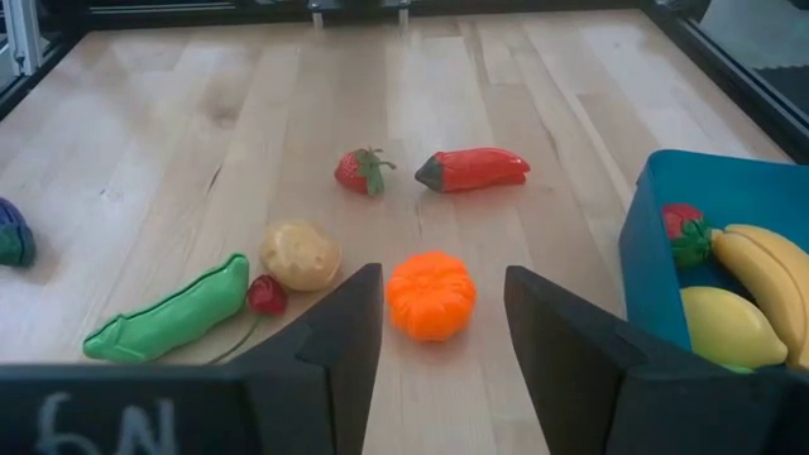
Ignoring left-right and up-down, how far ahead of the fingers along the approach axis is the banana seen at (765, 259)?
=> Looks like 12.1 centimeters.
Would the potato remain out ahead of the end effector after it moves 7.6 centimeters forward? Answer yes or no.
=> Yes
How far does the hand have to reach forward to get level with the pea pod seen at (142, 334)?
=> Around 9.0 centimeters to go.
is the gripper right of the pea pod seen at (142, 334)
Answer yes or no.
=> Yes
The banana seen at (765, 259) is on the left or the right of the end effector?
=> Right.
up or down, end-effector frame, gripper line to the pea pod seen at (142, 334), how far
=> Just 7.8 centimeters down.
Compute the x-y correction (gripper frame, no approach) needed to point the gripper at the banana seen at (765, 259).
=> Go 20.4 centimeters right and 4.8 centimeters down.
